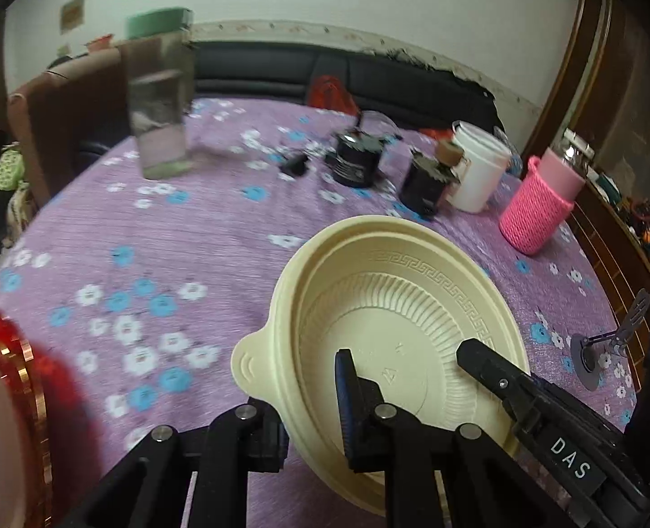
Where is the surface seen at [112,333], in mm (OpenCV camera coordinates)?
(-156, 48, 154)

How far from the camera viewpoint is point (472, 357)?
133 millimetres

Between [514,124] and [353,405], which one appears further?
[514,124]

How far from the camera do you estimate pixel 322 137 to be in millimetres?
402

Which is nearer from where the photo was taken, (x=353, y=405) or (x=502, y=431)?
(x=353, y=405)

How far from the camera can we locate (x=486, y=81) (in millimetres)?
1148

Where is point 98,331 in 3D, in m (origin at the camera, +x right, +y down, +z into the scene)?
(-0.169, 0.047, 0.151)

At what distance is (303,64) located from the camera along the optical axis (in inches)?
41.98

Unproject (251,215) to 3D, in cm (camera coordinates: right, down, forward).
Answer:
(-7.1, -4.9, 26.3)

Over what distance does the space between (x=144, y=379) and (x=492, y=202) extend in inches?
19.95

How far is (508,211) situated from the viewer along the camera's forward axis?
1.071 feet

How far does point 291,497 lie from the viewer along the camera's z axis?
0.115 m

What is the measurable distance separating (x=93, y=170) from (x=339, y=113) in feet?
1.475

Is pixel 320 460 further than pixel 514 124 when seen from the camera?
No

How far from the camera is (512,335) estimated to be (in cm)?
13.1

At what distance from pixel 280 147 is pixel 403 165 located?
0.610 feet

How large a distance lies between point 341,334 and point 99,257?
22.7 cm

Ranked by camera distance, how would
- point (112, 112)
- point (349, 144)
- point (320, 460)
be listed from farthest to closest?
point (112, 112) > point (349, 144) > point (320, 460)

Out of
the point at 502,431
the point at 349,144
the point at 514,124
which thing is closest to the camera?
the point at 502,431

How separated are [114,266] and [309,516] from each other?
0.242m

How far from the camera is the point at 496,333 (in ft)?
0.458

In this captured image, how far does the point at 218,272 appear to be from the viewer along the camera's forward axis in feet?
0.689

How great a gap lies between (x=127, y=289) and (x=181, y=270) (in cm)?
4.9
